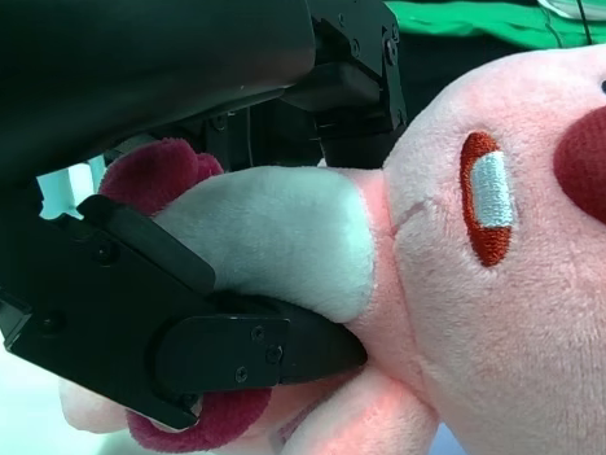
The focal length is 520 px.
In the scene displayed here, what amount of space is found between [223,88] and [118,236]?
0.097 feet

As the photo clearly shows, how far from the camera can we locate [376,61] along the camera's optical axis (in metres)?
0.133

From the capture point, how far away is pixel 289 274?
0.106 metres

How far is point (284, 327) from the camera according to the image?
4.00 inches

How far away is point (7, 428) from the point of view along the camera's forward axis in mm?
245

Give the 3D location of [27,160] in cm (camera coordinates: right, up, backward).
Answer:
(-3.5, 0.9, -6.7)

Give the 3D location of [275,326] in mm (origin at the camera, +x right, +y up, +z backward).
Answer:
(-5, -19, -100)

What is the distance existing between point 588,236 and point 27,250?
0.090m

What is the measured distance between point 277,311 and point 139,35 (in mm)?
58

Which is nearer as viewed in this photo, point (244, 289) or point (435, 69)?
point (244, 289)

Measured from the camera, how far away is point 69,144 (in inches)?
2.71

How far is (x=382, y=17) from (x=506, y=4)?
956 mm

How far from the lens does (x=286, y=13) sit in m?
0.084

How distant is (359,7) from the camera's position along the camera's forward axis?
12.6 cm

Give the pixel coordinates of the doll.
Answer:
(550, 289)

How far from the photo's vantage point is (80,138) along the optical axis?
2.73 inches

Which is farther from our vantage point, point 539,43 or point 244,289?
point 539,43

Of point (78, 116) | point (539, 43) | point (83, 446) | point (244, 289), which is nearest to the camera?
point (78, 116)
